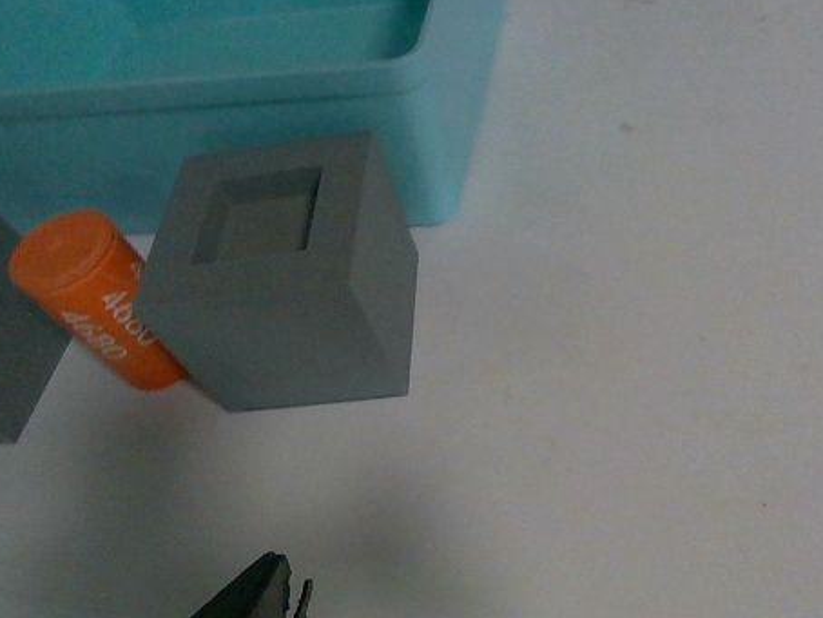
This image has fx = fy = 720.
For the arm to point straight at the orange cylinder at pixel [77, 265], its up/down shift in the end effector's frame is 3.3 centimetres down.
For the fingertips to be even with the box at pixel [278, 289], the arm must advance 18.1 centimetres.
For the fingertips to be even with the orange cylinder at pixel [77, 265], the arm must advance 21.1 centimetres.
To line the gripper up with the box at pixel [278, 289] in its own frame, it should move 9.0 centimetres to the left and 3.2 centimetres down.
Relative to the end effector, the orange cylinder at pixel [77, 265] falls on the left.
